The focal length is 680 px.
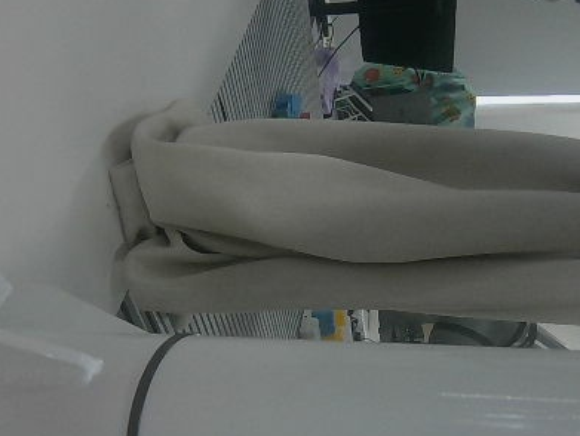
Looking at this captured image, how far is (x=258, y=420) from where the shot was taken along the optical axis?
1.244 ft

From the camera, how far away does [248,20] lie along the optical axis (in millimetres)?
1305

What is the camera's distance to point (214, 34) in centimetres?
111.8

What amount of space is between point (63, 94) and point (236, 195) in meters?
0.196

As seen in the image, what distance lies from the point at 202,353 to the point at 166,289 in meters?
0.360

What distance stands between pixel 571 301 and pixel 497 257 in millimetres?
91

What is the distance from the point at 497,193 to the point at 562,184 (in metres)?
0.085

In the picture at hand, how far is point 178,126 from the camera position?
86.9cm

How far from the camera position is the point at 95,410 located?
40.1 centimetres

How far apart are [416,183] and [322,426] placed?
0.434 metres

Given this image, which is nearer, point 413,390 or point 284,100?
point 413,390

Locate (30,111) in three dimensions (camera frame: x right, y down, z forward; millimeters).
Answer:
(-234, -95, 631)

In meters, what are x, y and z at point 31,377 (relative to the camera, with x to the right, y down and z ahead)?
(-0.157, 0.097, 0.417)

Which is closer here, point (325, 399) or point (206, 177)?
point (325, 399)

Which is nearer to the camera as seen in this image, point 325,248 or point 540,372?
point 540,372

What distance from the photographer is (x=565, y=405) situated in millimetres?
350

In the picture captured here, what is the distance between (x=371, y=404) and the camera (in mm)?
372

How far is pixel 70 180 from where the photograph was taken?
0.695 meters

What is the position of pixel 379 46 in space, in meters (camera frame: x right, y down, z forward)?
(0.303, -0.582, 2.348)

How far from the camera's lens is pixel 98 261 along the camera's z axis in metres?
0.745

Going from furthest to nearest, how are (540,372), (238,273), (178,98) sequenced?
(178,98)
(238,273)
(540,372)

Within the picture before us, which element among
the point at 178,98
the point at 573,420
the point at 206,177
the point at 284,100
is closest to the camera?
the point at 573,420

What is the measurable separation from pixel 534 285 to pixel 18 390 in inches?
20.99
